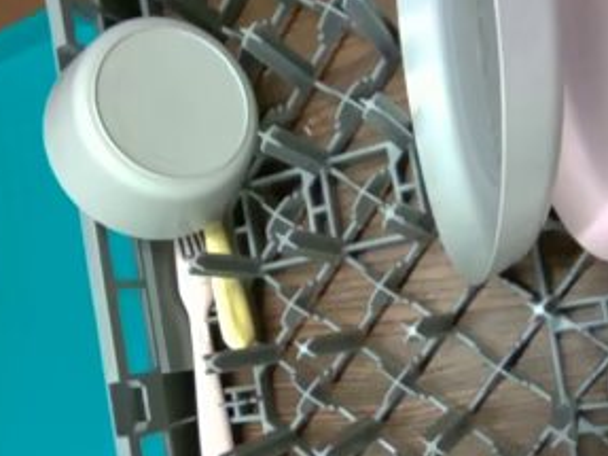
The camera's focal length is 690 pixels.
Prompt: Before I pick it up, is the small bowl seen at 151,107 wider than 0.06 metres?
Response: yes

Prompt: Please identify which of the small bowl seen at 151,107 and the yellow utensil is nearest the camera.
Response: the small bowl

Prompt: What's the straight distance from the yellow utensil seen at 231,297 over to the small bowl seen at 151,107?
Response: 0.119 metres

